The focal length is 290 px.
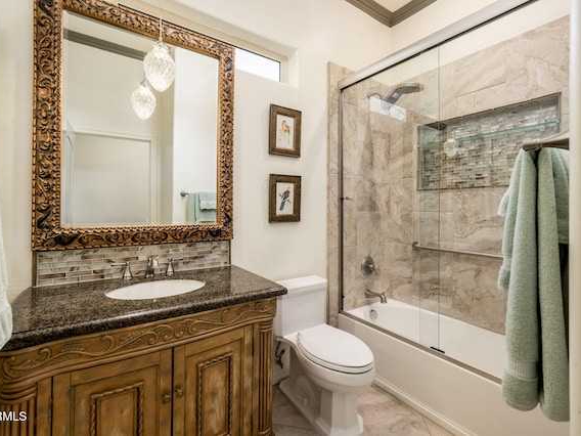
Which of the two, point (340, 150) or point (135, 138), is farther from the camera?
point (340, 150)

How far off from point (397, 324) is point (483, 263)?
766mm

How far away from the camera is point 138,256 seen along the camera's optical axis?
1.52 meters

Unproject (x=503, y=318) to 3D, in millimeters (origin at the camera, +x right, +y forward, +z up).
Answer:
(1447, 2008, -685)

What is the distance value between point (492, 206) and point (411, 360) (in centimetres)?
120

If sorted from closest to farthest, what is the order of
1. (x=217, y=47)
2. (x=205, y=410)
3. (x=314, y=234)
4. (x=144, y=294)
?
(x=205, y=410)
(x=144, y=294)
(x=217, y=47)
(x=314, y=234)

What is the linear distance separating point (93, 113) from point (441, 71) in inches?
88.0

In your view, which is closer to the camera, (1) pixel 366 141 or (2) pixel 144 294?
(2) pixel 144 294

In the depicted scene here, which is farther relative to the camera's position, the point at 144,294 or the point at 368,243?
the point at 368,243

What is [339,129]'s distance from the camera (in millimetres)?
2348

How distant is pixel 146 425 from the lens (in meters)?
1.07

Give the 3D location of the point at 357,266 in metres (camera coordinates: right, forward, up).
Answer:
(0.56, 2.45, -0.41)

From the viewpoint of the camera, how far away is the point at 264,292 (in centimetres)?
134

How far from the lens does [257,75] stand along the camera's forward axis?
1.92m

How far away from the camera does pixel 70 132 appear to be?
1.34 metres

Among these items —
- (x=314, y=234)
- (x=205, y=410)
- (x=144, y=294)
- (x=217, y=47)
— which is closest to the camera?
(x=205, y=410)

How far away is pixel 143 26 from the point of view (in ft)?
4.86

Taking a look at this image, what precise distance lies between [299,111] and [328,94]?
347mm

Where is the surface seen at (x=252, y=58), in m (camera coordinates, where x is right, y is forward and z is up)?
(-0.27, 2.04, 1.13)

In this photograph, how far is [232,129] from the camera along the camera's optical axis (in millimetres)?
1792

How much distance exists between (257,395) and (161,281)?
0.73 metres

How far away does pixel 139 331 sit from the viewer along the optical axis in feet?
3.42

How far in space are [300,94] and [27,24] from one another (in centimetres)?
153
